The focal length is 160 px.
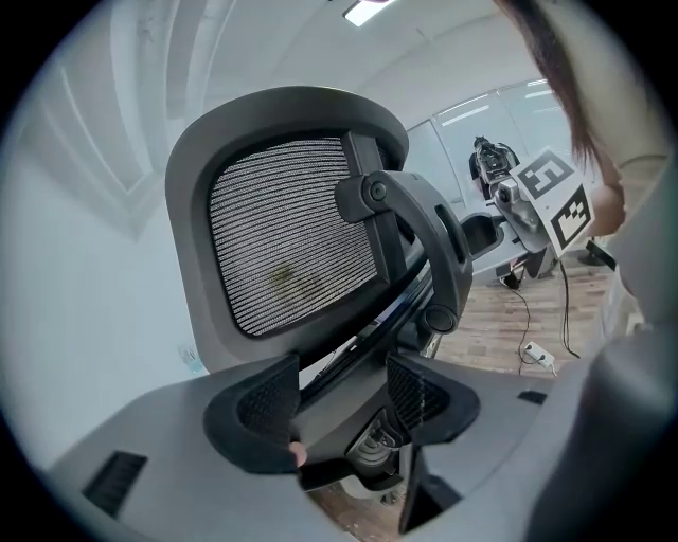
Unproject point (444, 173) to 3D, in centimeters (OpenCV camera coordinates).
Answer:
(151.8, -143.9, 187.9)

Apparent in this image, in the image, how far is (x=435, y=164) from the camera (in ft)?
6.25

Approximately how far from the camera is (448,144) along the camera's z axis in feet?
5.42

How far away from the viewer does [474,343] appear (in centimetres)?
92.9

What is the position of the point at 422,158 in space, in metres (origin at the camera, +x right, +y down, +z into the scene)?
(1.251, -1.739, 1.995)

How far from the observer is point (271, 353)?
0.271 ft

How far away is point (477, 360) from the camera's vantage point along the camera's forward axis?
2.634ft

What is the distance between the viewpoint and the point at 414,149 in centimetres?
200.7

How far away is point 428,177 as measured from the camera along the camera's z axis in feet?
6.76

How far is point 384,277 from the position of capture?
0.371 feet

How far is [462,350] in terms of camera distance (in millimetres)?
933
